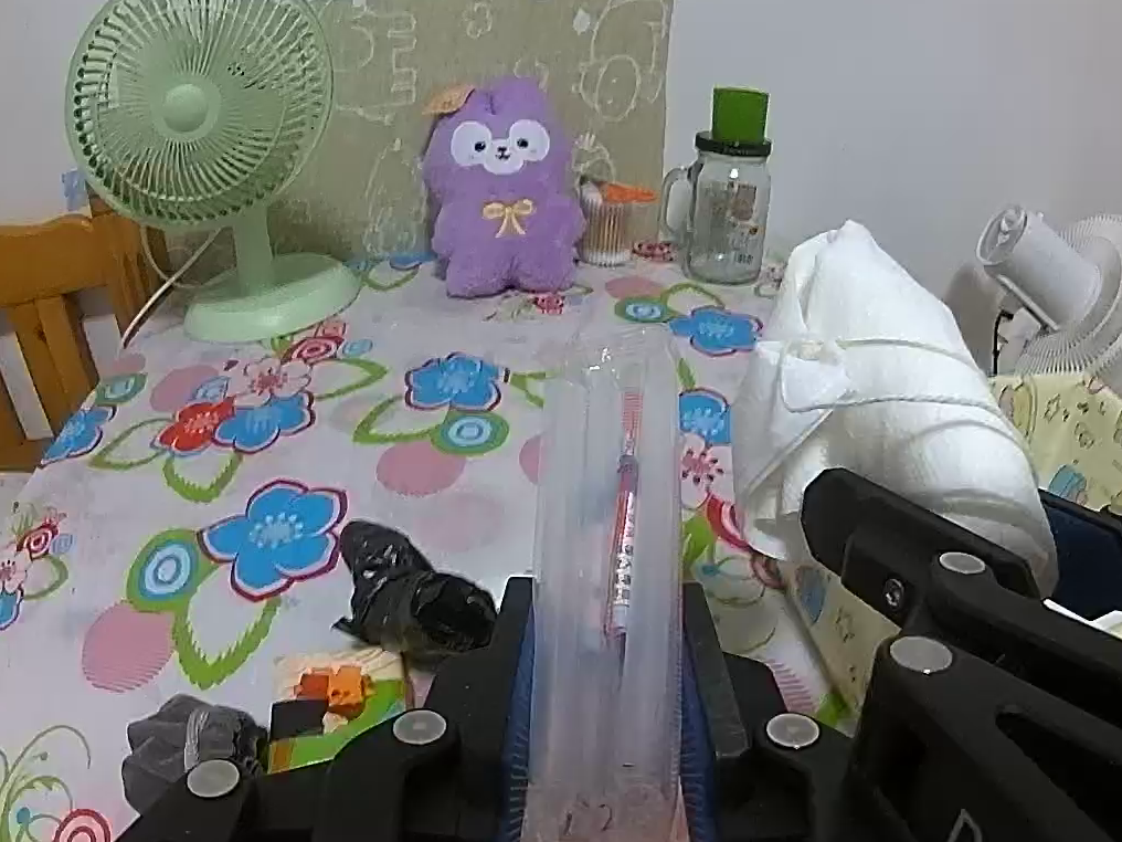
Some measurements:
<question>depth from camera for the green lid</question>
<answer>55.9 cm</answer>
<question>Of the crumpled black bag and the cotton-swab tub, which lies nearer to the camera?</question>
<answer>the crumpled black bag</answer>
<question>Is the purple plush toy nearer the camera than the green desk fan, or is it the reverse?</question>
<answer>the green desk fan</answer>
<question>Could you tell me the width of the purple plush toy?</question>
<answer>13.4 cm</answer>
